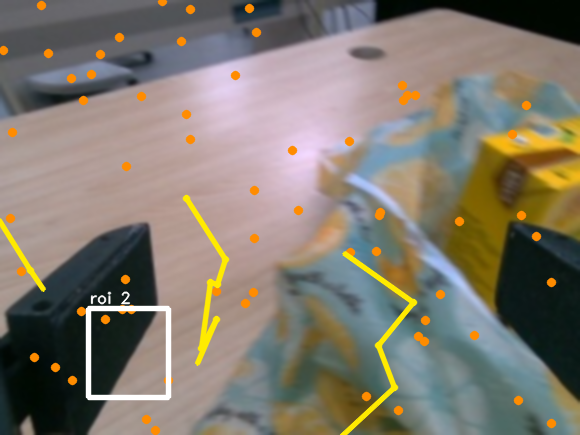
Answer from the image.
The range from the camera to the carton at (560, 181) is 0.145 m.
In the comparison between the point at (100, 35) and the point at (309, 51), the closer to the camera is the point at (309, 51).
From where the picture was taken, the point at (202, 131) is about 0.389 m away.
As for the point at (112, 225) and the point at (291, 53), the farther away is the point at (291, 53).
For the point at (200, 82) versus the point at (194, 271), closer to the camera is the point at (194, 271).
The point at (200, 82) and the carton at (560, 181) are 0.420 m apart.
